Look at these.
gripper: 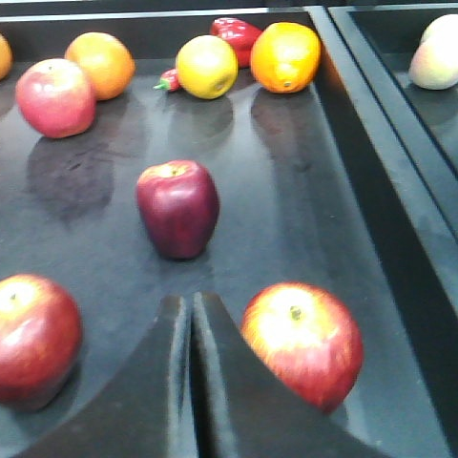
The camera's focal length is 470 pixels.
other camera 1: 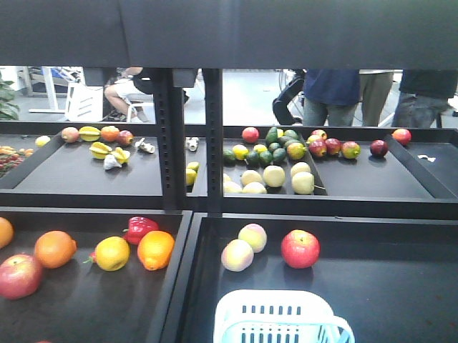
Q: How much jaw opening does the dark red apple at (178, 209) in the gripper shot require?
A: Looks like 6.9 cm.
